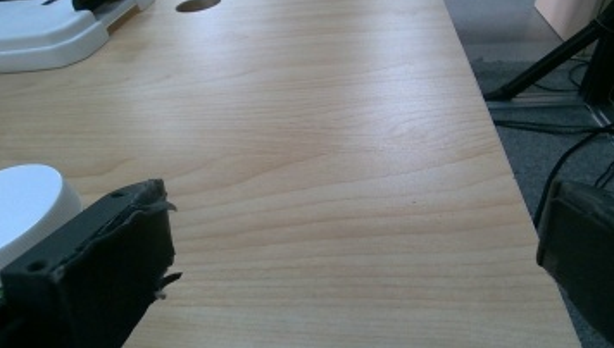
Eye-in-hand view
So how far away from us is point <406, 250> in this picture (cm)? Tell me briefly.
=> The distance between the lens and point <406, 250> is 14.1 centimeters.
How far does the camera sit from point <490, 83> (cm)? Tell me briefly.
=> The estimated depth of point <490, 83> from the camera is 131.0 centimeters.
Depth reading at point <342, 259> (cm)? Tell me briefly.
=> The z-distance from the camera to point <342, 259> is 14.3 centimeters.
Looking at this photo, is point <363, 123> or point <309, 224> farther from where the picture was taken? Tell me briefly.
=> Of point <363, 123> and point <309, 224>, the one farther from the camera is point <363, 123>.
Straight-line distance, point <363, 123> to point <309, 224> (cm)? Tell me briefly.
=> A string stretched from point <363, 123> to point <309, 224> would measure 7.4 centimeters.
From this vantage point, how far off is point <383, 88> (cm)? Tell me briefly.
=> Point <383, 88> is at a depth of 22.8 centimeters.
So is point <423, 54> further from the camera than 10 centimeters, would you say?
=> Yes.
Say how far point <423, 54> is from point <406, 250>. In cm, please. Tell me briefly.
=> The distance from point <423, 54> to point <406, 250> is 16.4 centimeters.
